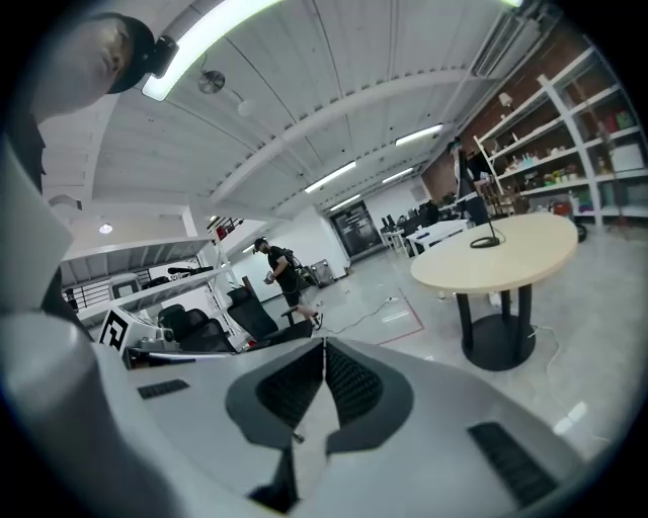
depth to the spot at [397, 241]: 467 cm
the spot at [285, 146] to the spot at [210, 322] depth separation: 68 cm
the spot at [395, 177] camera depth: 455 cm
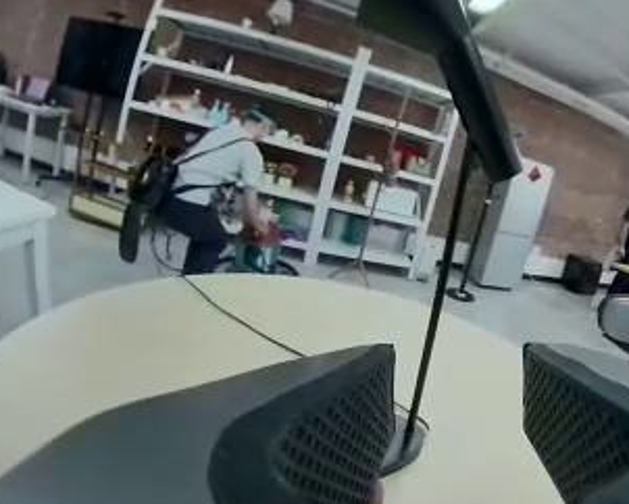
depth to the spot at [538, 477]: 32 cm
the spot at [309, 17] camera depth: 293 cm
